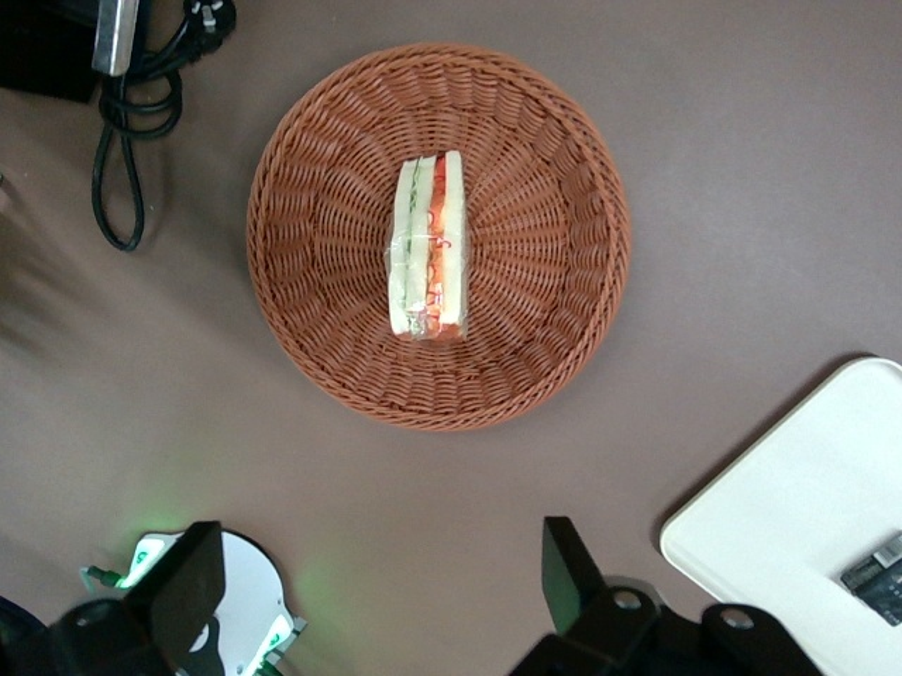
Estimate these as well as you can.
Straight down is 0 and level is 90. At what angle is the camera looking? 17°
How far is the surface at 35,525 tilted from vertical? 90°
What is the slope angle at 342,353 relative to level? 58°
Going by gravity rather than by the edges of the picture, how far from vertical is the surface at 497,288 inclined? 82°
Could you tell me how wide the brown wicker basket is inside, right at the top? 27.4 cm
